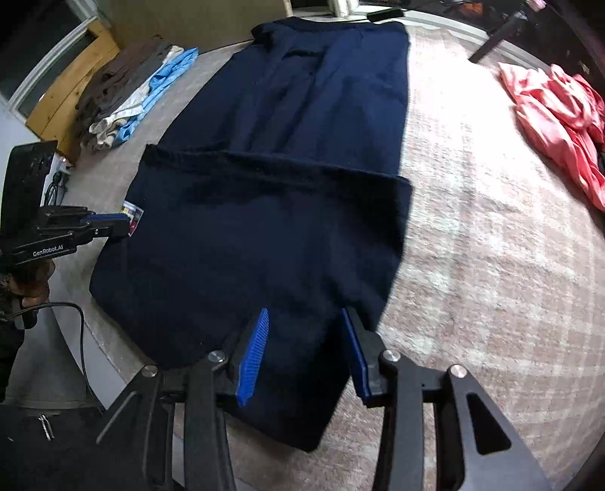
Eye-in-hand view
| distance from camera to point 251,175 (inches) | 6.9 |
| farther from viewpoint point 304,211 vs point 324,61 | point 324,61 |
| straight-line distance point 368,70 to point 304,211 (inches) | 8.0 |
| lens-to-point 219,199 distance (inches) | 7.1 |
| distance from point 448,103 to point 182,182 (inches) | 11.5 |
